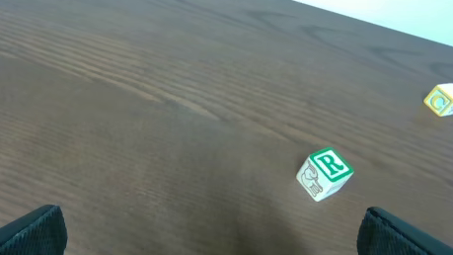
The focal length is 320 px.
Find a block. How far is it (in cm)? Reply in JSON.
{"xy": [324, 173], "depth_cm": 26.3}
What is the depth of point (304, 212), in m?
0.270
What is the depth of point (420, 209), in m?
0.294
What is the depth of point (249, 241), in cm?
24.3
